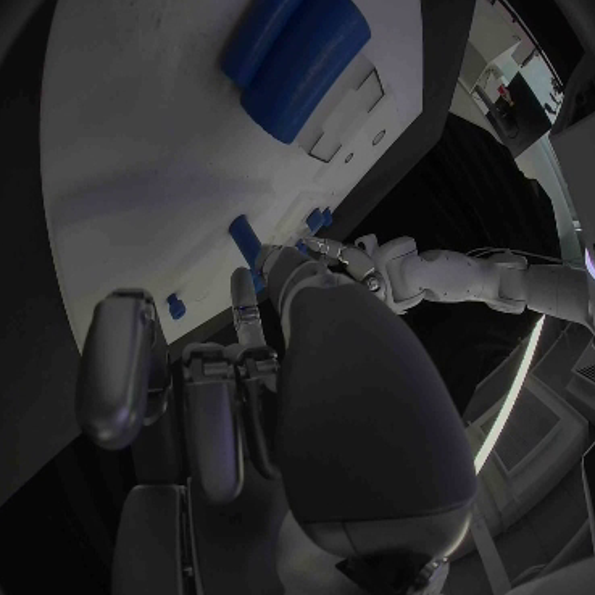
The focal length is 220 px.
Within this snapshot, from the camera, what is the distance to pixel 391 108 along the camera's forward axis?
0.630 feet

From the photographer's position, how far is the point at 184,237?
0.131 meters

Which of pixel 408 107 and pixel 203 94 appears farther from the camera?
pixel 408 107

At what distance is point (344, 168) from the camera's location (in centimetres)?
24.6

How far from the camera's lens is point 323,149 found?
0.150 metres

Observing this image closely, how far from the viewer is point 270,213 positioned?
210 millimetres

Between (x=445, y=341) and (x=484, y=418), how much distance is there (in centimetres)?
195.4

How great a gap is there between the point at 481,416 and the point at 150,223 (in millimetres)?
3133

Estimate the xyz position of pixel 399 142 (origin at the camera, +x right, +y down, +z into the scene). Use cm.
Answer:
(16.6, -20.9, 30.7)

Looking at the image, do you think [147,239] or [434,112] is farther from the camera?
[434,112]

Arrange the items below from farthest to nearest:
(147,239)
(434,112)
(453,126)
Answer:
1. (453,126)
2. (434,112)
3. (147,239)

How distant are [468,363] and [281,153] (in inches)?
53.27

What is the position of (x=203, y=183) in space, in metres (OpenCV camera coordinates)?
(-0.054, -0.054, 0.114)

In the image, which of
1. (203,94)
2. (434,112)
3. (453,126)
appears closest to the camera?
(203,94)

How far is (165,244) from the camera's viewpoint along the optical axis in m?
0.120

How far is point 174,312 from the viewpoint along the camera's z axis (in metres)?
0.159

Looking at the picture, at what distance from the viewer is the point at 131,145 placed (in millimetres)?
65

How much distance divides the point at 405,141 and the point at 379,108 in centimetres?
19.7

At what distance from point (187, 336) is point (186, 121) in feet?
0.938

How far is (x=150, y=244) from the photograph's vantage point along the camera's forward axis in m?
0.109

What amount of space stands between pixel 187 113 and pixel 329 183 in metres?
0.202

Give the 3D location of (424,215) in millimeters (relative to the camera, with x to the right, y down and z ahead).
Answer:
(652, -350, 984)

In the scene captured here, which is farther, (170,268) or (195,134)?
(170,268)
